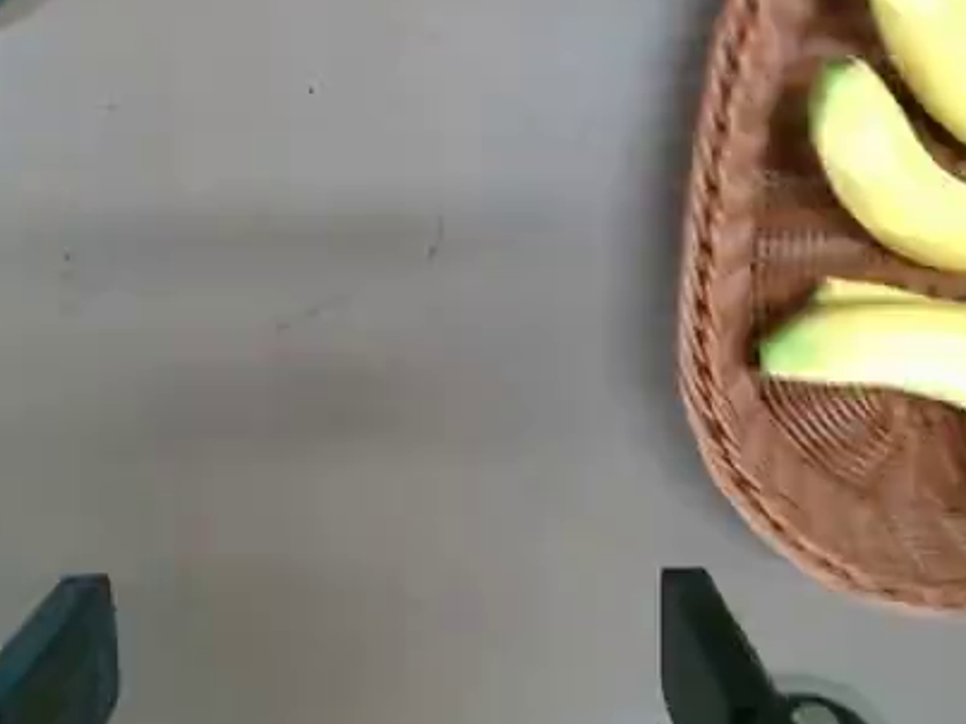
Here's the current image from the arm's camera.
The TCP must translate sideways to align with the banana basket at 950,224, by 22.3 cm to the right.
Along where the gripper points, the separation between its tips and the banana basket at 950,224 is 24.6 cm.
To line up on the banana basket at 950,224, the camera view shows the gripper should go up.
